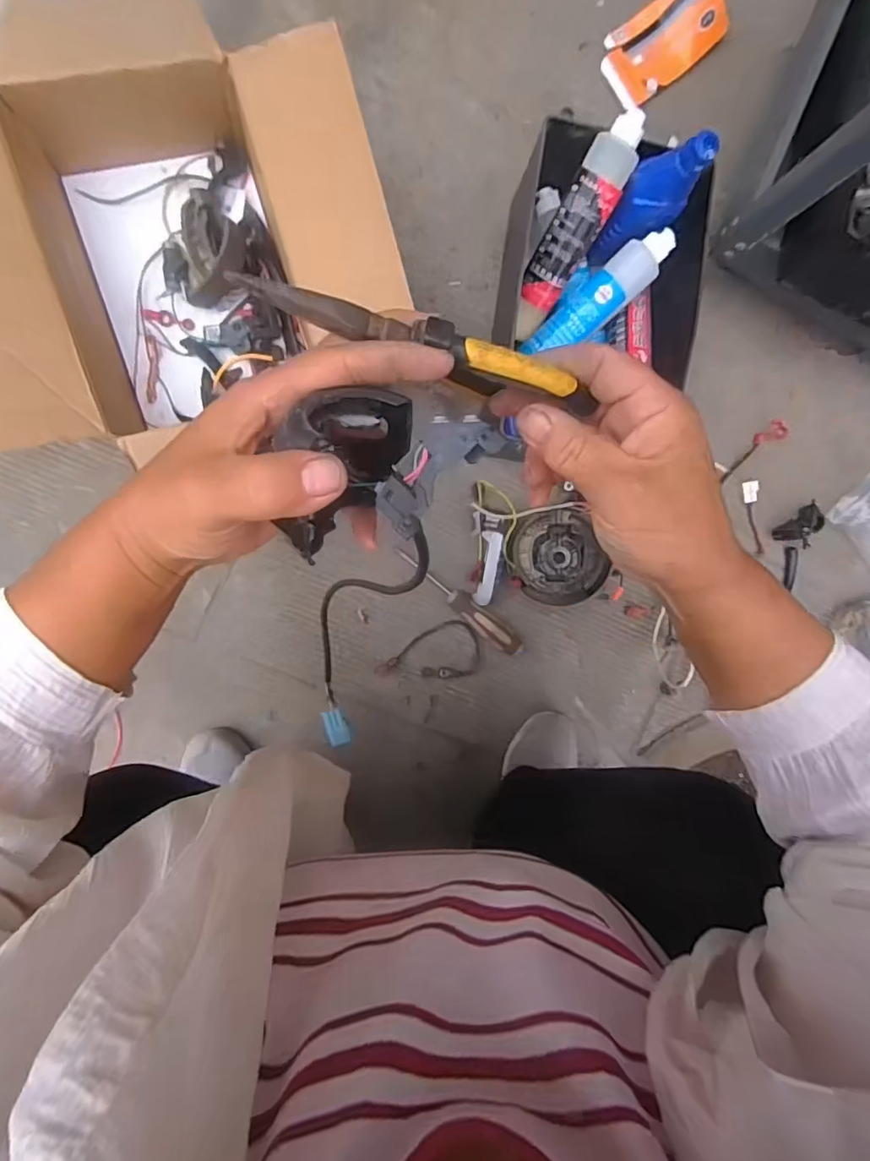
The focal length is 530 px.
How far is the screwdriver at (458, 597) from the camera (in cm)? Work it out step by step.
Edges: (395, 550), (519, 651)
Real size parallel to the image plane ≈ 20.3 cm
Apparent size = √((519 - 395)² + (651 - 550)²) = 160 px
Depth = focal length · real size / apparent size = 530 · 20.3 / 160 = 67.2 cm
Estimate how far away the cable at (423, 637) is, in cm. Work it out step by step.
Edges: (377, 668), (482, 654)
Real size parallel to the image plane ≈ 13.4 cm
Apparent size = √((482 - 377)² + (668 - 654)²) = 106 px
Depth = focal length · real size / apparent size = 530 · 13.4 / 106 = 67.0 cm
